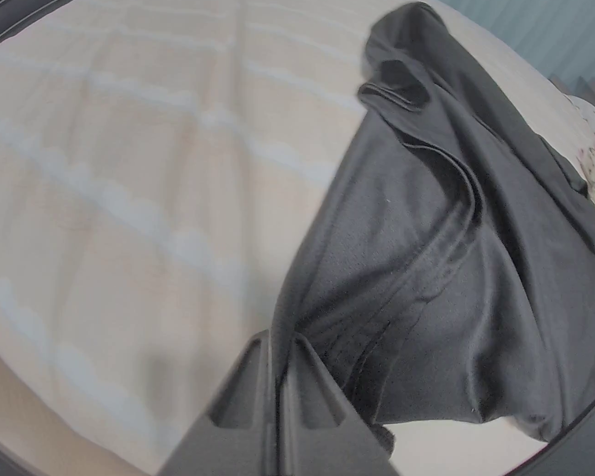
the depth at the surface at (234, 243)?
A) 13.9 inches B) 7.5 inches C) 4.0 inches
C
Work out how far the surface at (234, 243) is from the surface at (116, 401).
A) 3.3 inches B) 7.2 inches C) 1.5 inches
A
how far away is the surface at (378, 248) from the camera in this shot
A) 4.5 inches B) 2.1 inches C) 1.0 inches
A
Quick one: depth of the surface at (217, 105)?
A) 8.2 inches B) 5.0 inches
B
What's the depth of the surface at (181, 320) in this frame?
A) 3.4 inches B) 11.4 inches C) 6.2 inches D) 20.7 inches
A
